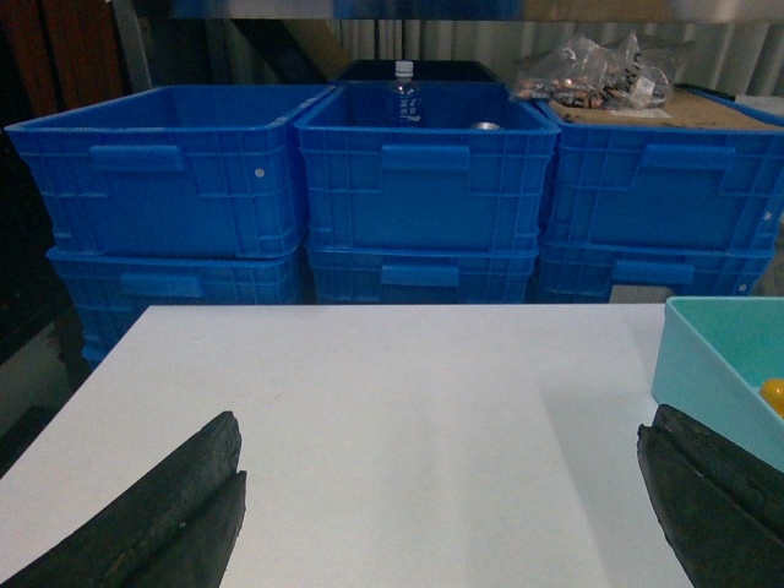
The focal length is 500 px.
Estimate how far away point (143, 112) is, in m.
0.790
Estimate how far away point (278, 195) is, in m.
0.591
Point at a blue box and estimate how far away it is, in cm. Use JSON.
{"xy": [352, 276], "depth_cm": 67.8}
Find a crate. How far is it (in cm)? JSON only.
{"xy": [180, 170], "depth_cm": 55.7}
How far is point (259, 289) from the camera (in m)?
0.632
